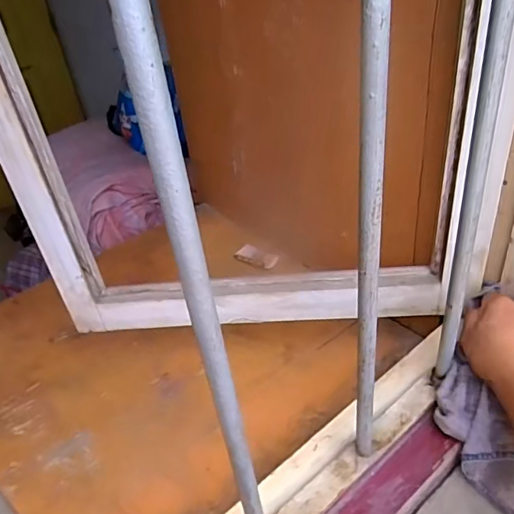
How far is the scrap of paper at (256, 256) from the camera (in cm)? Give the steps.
Opposite edges: (237, 250), (276, 264)
Real size ≈ 6.5 cm
Size in the image = sqrt((276 - 237)^2 + (264 - 250)^2) = 41 px
Focal length ≈ 500 px
Distance from the camera = focal length * real size / size in the image = 500 * 6.5 / 41 = 79.3 cm
